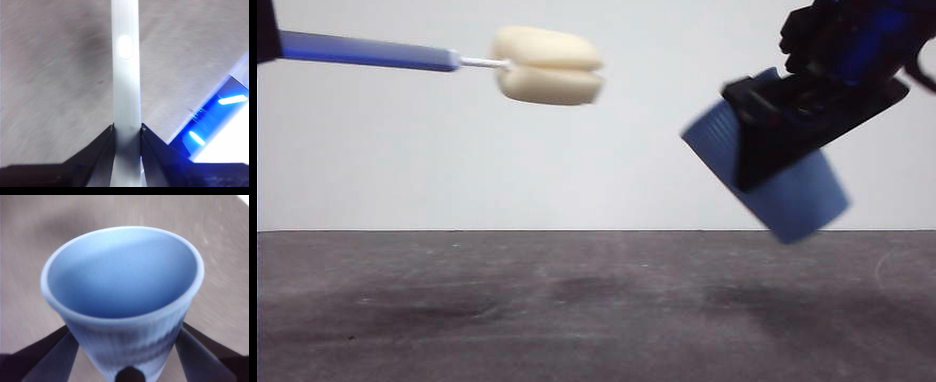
**Question:** What is the depth value of the cup at [124, 300] (mm)? Roughly is fine. Return JSON.
**Answer:** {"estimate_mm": 149}

**Question:** What is the depth value of point [85, 310] (mm)? Roughly is fine. Return JSON.
**Answer:** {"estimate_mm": 131}

**Question:** What is the depth value of point [160, 345] (mm)? Roughly is fine. Return JSON.
**Answer:** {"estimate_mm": 87}

**Question:** What is the depth value of point [32, 262] (mm)? Roughly is fine. Return JSON.
**Answer:** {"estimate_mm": 238}

**Question:** What is the depth value of point [90, 368] (mm)? Roughly is fine. Return JSON.
**Answer:** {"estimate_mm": 212}

**Question:** What is the depth value of point [94, 330] (mm)? Roughly is fine. Return JSON.
**Answer:** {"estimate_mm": 67}

